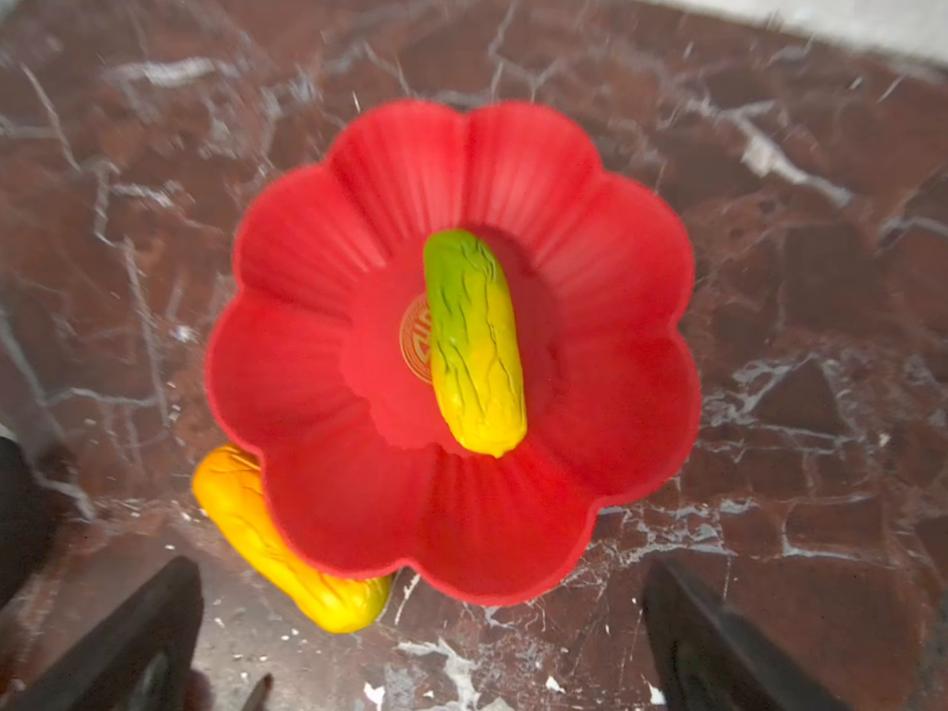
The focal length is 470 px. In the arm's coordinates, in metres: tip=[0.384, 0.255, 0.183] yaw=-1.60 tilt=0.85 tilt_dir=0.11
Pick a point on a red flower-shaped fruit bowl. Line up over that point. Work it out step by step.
Red flower-shaped fruit bowl: at (382, 497)
Where the gripper would land: (460, 537)
Error right in the image ≈ -0.041 m
Error up in the image ≈ 0.017 m
Image right, in the arm's axes = (cos(yaw), sin(yaw)) = (cos(-1.60), sin(-1.60)) = (-0.029, -1.000)
Image up, in the arm's axes = (-sin(yaw), cos(yaw)) = (1.000, -0.029)
Move = error right × image right + error up × image up = -0.041 × (-0.029, -1.000) + 0.017 × (1.000, -0.029) = (0.018, 0.041) m
Goal = tip + move = (0.384, 0.255) + (0.018, 0.041) = (0.402, 0.296) m
Distance to move = √(0.018² + 0.041²) = 0.045 m
Lined up already (within 0.02 m)? 0.045 ≥ 0.02, so no
